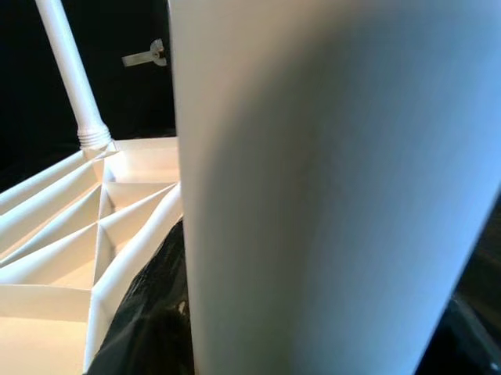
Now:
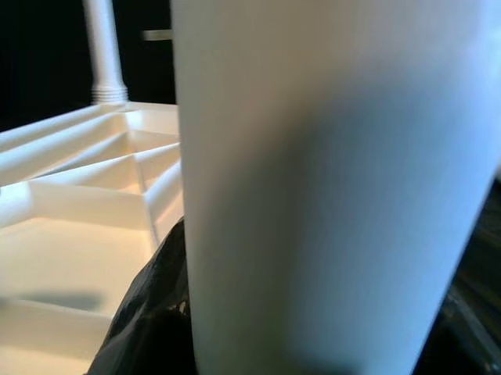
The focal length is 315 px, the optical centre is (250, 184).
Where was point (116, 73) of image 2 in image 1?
[95, 115]
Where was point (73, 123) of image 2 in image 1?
[58, 176]
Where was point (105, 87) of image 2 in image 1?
[86, 131]
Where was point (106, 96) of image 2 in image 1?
[88, 140]
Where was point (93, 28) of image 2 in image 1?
[64, 73]
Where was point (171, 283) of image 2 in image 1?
on the gripper
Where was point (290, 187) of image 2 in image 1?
out of view
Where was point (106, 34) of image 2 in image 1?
[78, 77]
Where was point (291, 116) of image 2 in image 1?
out of view
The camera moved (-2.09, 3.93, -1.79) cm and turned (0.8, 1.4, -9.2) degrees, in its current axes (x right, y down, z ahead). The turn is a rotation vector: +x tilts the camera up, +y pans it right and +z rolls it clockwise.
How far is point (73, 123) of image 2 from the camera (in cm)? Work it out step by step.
Same point in image 1: (58, 176)
Lens distortion: small
With the camera's turn undone = (58, 176) rotated by (-0.8, -1.4, 9.2) degrees = (51, 149)
Shift in y = 149 - 123 = 26 px
Pixels from centre = 149 - 184 = -35 px
Depth = (focal length × move down - pixels from centre × move ahead) / shift = (315 × 3.93 - (-35) × (-1.79)) / 26 = (1237.95 - 62.65) / 26 = 1175.3 / 26 = 45.2 cm
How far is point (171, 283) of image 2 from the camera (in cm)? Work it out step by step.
Same point in image 1: it moves with the camera, so can't triangulate
Depth ≈ 6.4 cm
